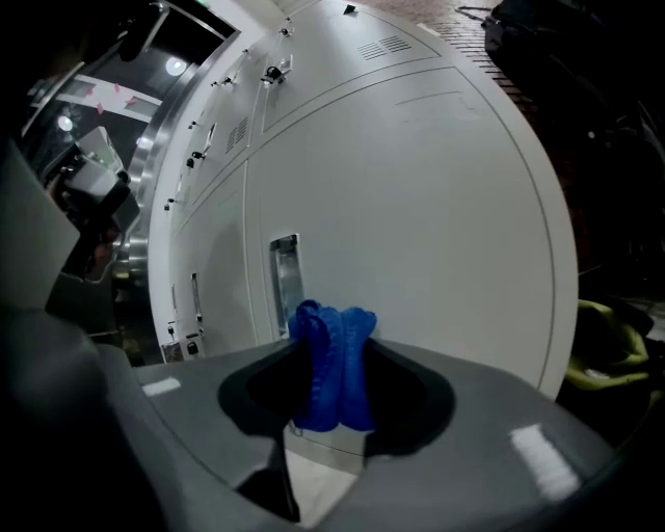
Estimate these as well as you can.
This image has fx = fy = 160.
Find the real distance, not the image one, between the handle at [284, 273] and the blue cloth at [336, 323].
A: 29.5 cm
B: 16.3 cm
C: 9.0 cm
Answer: C
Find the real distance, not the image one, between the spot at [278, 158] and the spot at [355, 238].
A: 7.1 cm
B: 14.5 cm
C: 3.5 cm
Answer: B
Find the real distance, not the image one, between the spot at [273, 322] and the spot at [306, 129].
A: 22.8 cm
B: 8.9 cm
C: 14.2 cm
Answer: A
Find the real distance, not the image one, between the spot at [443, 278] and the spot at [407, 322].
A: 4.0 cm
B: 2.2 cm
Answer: A
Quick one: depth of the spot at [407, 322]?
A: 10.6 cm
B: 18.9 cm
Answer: A
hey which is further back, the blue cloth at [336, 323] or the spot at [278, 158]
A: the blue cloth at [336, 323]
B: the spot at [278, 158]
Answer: B
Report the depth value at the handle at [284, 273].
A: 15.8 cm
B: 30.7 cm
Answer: A
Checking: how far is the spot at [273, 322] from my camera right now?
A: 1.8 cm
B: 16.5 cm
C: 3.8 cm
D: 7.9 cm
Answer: B
